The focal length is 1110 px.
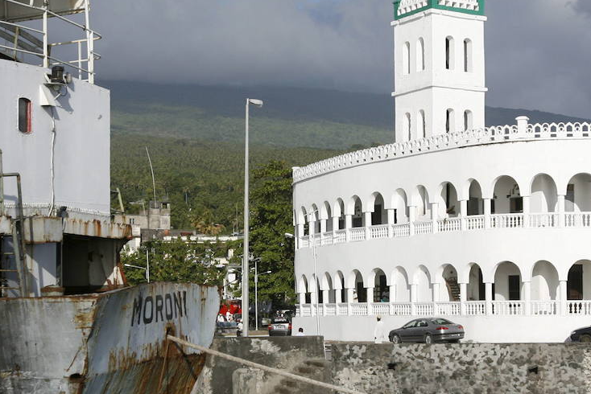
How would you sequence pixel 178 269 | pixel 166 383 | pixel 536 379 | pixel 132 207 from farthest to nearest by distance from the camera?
1. pixel 132 207
2. pixel 178 269
3. pixel 536 379
4. pixel 166 383

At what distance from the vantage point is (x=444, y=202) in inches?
1776

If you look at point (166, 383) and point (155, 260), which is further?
point (155, 260)

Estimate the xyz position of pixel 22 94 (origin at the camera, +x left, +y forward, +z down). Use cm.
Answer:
(343, 1390, -129)

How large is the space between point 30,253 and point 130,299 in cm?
128

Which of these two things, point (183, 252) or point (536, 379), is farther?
point (183, 252)

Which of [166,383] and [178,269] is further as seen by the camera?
[178,269]

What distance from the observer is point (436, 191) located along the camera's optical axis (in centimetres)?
4425

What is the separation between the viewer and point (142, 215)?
231 ft

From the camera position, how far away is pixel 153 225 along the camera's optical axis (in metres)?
59.5

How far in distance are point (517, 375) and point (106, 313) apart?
25225mm

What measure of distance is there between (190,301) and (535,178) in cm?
2979

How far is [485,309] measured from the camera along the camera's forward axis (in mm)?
40949

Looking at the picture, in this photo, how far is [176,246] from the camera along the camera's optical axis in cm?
6440

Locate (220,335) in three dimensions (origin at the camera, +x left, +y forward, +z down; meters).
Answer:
(3.03, 44.29, 5.59)

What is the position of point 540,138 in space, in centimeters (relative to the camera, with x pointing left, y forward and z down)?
(-916, 4177, -217)

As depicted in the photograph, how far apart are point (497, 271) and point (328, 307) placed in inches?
335

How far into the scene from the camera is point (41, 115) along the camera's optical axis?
1425 cm

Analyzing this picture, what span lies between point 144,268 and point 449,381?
2973 centimetres

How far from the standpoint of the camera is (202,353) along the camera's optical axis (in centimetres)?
1574

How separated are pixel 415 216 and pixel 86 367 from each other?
1369 inches

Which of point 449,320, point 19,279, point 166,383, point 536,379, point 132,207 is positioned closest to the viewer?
point 19,279

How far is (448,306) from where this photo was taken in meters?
42.0
